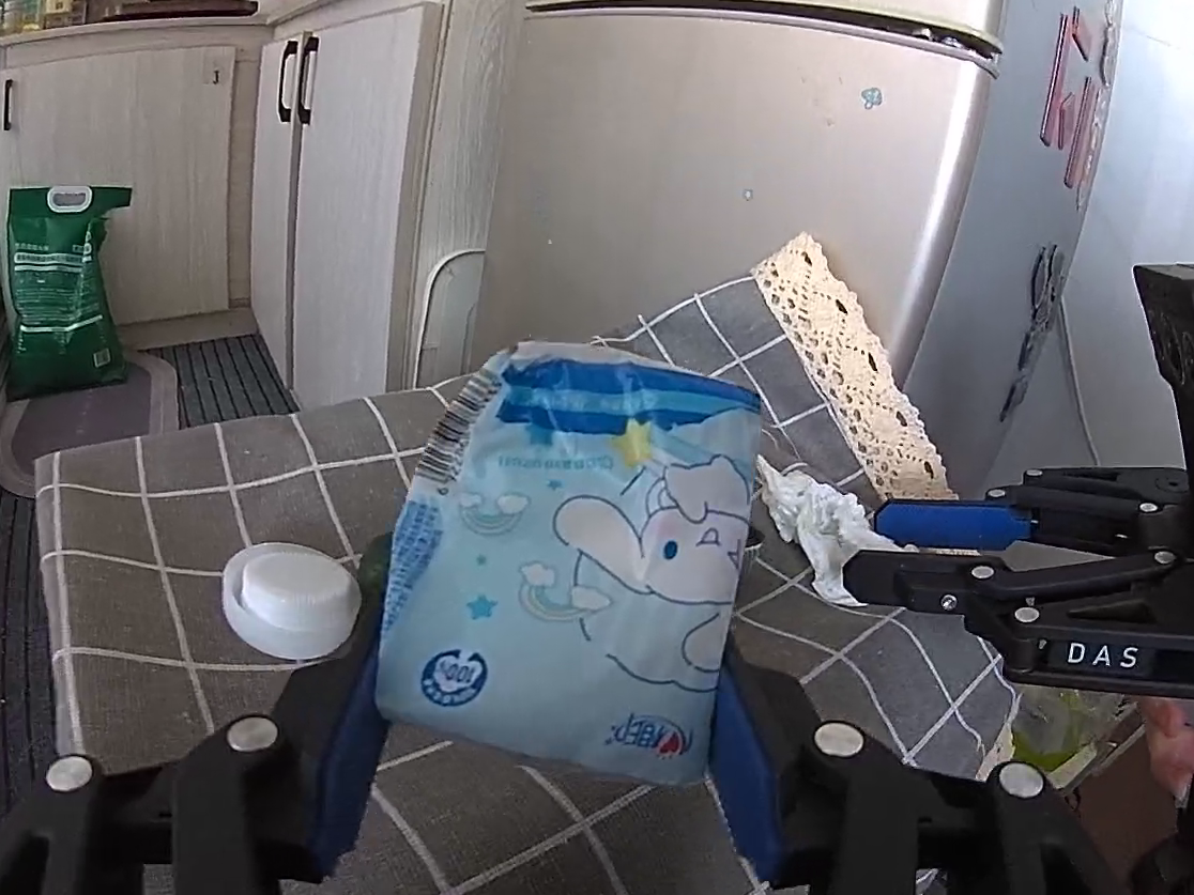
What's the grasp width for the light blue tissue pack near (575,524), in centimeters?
Approximately 5.9 cm.
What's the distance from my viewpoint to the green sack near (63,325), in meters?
Approximately 1.016 m.
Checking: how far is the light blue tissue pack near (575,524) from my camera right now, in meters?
Roughly 0.106 m from the viewpoint.
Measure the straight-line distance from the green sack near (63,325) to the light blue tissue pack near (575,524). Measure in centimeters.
My estimate is 132.7 cm.
